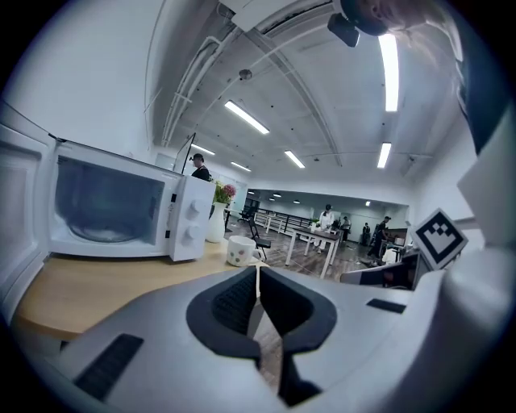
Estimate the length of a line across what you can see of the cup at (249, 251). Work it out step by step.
Real size: about 12.1 cm
Edges: (227, 251), (261, 251)
Size in the image = 261 - 227 = 34 px
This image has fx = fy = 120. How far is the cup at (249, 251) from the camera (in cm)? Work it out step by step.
Distance from the camera = focal length * real size / size in the image = 120 * 12.1 / 34 = 42.7 cm
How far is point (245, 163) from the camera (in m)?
5.781
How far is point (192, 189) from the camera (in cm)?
30.7
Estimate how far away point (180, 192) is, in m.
0.297
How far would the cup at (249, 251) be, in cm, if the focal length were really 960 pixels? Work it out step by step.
Distance from the camera = focal length * real size / size in the image = 960 * 12.1 / 34 = 341.6 cm
